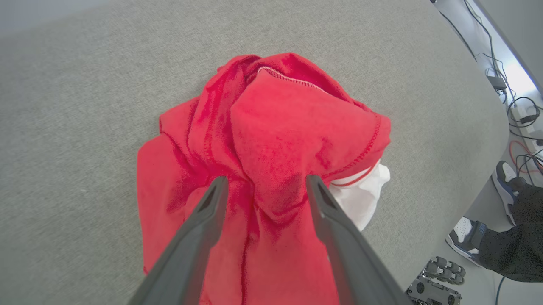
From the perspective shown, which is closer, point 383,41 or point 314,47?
point 314,47

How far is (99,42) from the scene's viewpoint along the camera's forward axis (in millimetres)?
214

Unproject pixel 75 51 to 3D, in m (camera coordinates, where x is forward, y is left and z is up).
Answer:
(0.205, 0.201, 0.098)

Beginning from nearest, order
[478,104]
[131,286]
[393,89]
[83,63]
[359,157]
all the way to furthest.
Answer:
[359,157] < [131,286] < [83,63] < [393,89] < [478,104]

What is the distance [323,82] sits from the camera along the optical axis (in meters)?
0.163

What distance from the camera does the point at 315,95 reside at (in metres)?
0.135

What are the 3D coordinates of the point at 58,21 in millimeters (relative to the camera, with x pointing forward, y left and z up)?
(213, 232, 136)

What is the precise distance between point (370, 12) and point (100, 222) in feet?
1.468

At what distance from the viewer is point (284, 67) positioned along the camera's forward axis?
162mm

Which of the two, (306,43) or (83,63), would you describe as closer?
(83,63)

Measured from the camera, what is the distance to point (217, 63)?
0.760 feet

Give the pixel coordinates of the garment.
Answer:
(271, 127)

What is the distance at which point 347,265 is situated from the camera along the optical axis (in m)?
0.062

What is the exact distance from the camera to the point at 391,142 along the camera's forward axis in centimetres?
26.9

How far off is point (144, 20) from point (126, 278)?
26.2cm

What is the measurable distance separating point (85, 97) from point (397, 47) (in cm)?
41.5

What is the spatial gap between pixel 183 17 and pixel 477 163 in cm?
47.2

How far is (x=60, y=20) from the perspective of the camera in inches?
8.42
